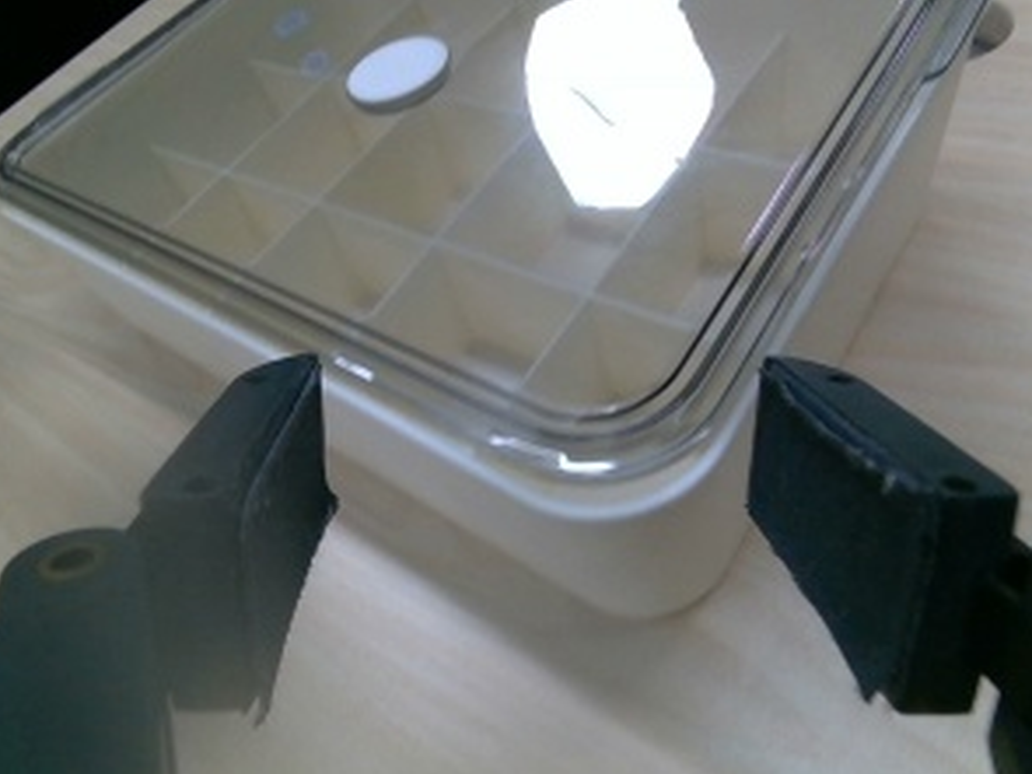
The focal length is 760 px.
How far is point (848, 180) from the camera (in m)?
0.162
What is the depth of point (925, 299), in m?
0.231
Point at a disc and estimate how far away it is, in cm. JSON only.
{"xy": [400, 68], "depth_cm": 24.3}
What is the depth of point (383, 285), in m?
0.278
